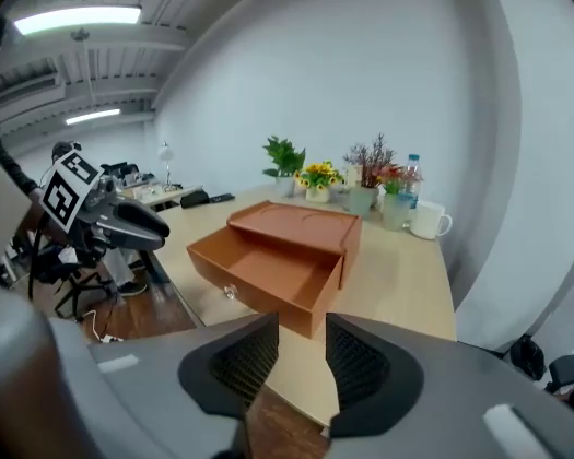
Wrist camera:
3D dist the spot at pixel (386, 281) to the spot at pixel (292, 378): 0.215 metres
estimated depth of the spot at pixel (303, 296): 0.234 metres
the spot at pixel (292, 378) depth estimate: 0.128 metres
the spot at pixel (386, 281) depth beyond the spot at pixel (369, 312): 0.048 metres
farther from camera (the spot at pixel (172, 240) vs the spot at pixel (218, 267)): the spot at pixel (172, 240)
